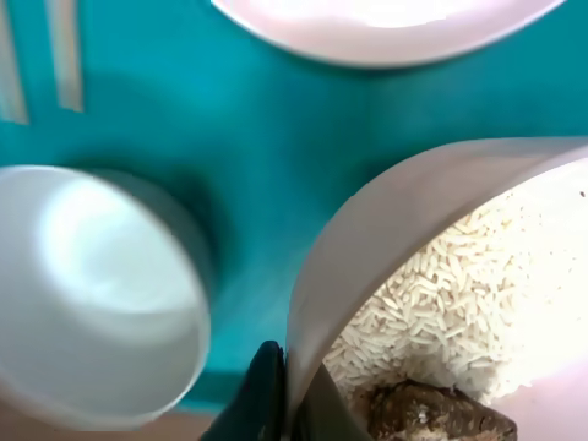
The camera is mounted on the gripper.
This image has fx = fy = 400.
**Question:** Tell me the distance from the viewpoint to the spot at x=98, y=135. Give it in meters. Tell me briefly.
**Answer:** Around 0.184 m.

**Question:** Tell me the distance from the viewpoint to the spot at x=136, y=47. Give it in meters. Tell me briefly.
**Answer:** Around 0.169 m.

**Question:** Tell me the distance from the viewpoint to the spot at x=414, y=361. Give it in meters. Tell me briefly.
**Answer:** Around 0.127 m.

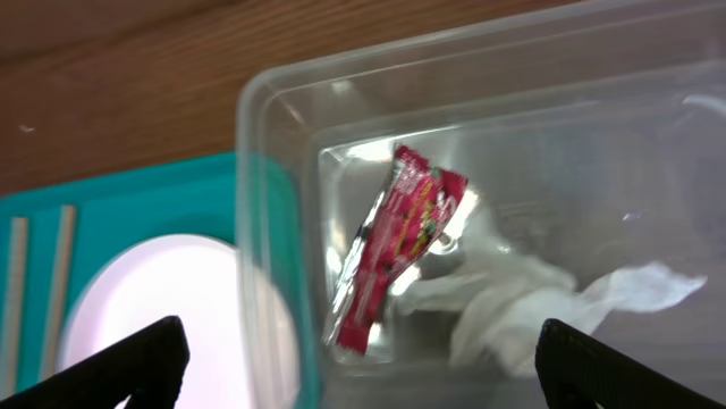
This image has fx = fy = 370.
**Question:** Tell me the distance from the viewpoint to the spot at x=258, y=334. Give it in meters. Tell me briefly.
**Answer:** Around 0.170 m.

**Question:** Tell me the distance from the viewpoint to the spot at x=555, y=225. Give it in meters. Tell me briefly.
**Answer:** Around 0.242 m.

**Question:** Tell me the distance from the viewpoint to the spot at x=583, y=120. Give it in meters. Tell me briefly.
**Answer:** Around 0.248 m.

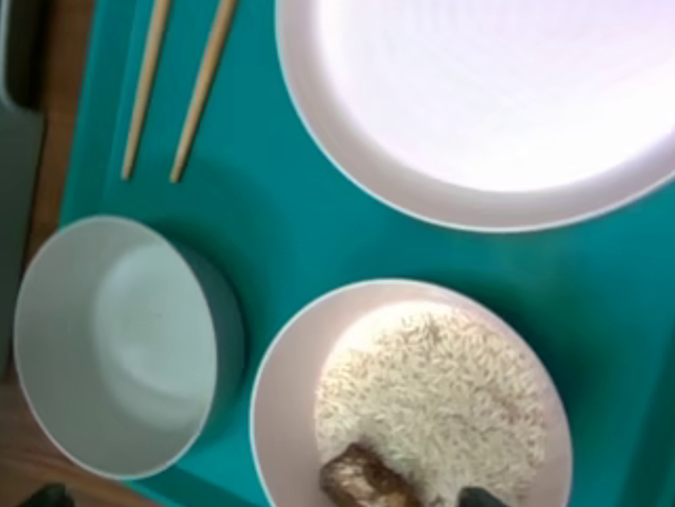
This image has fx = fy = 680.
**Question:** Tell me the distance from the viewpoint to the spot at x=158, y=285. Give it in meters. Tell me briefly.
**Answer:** Around 0.339 m.

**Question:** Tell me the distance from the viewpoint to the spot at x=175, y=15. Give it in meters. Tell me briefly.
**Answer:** Around 0.338 m.

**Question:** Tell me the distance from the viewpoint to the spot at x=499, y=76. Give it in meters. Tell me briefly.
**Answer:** Around 0.277 m.

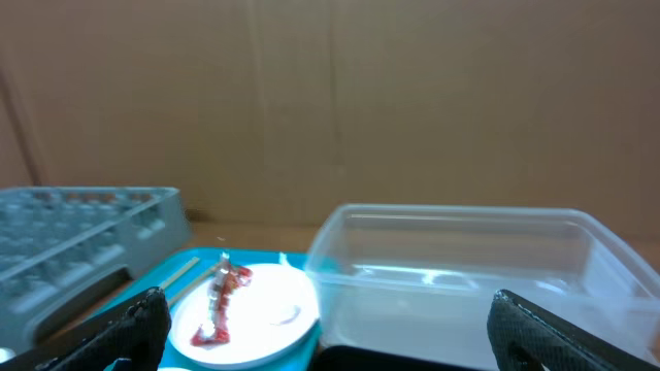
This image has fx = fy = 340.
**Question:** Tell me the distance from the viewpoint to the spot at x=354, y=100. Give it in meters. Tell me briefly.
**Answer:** Around 0.588 m.

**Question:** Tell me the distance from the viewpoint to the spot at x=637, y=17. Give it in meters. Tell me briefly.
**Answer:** Around 0.449 m.

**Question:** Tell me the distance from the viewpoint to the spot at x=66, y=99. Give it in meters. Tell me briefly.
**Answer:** Around 0.771 m.

